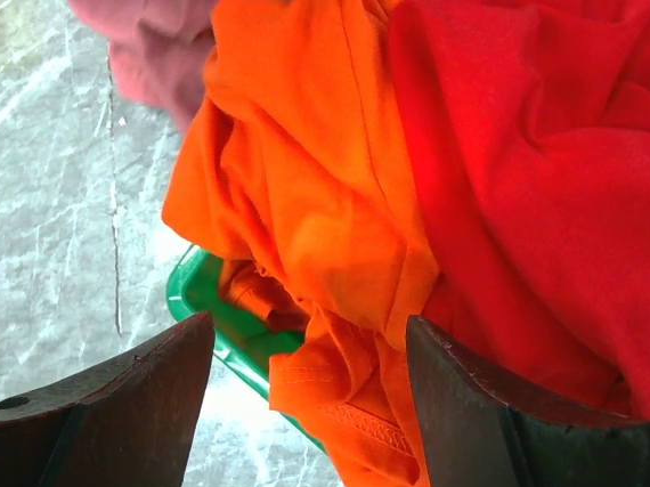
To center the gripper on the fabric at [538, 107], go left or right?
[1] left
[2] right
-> [2]
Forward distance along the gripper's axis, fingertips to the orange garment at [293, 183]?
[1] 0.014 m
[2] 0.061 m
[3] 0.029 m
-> [2]
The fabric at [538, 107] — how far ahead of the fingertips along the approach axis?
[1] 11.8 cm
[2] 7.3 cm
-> [2]
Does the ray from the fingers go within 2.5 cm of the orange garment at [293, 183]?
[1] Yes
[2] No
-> [1]
